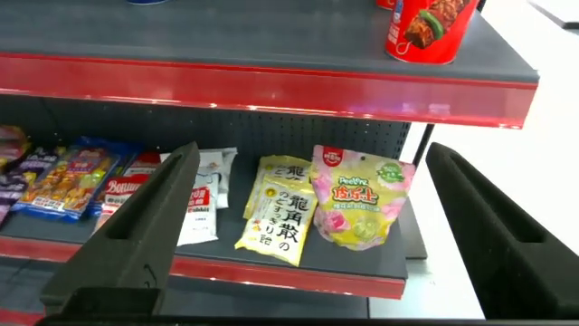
Question: The spot at pixel 227,300 further away than the spot at pixel 477,64?
Answer: yes

Question: Of the spot at pixel 170,135 and the spot at pixel 87,52, which has the smaller depth?
Answer: spot at pixel 87,52

Question: Depth to the spot at pixel 18,217, please. Use mm. Number only.
Answer: 659

Question: What's the depth to the spot at pixel 448,54 in mm? Number only.
Answer: 258

Question: Estimate how far from the lens the spot at pixel 73,61 is. Use mm. Number only.
Answer: 280

